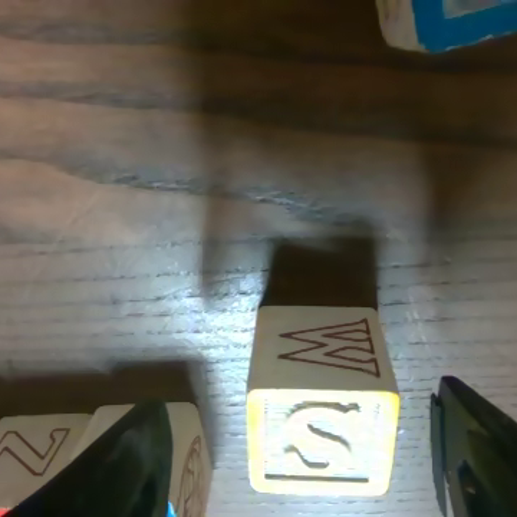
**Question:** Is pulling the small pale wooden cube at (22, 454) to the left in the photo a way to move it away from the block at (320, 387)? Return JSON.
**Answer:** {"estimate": "yes"}

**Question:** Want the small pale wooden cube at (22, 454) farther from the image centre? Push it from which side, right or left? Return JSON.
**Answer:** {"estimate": "right"}

